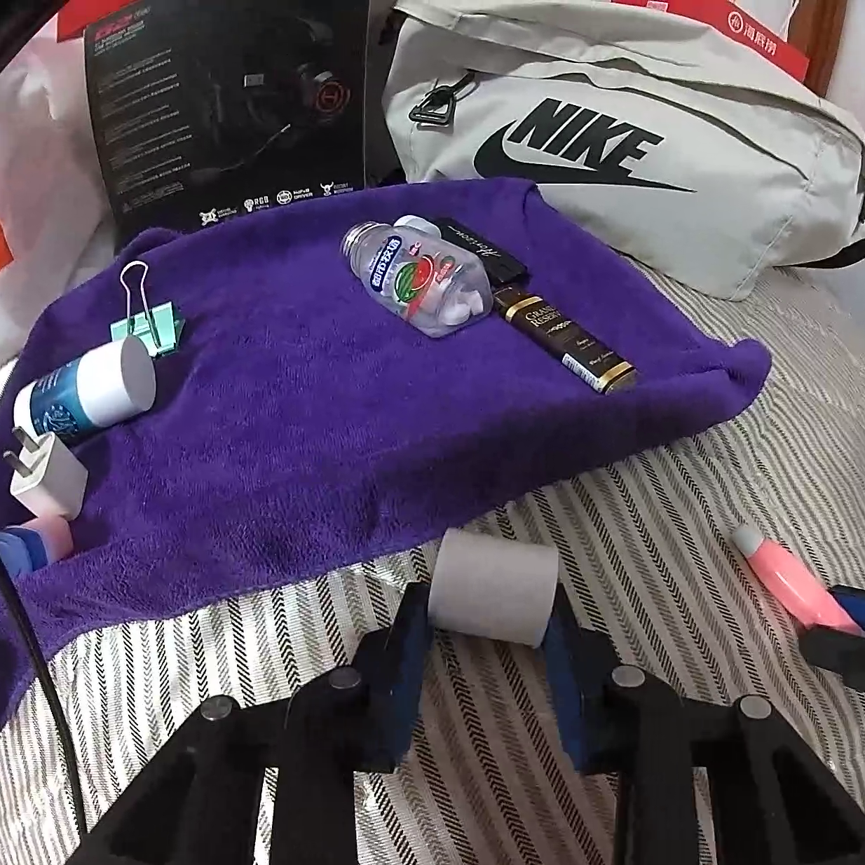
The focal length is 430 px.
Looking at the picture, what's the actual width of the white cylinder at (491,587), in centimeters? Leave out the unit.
3.1

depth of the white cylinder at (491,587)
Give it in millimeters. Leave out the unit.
105

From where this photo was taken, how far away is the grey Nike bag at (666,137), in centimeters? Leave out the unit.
18.3

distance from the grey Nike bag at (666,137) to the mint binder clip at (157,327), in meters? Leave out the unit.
0.311

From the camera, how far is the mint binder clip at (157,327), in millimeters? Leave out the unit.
162

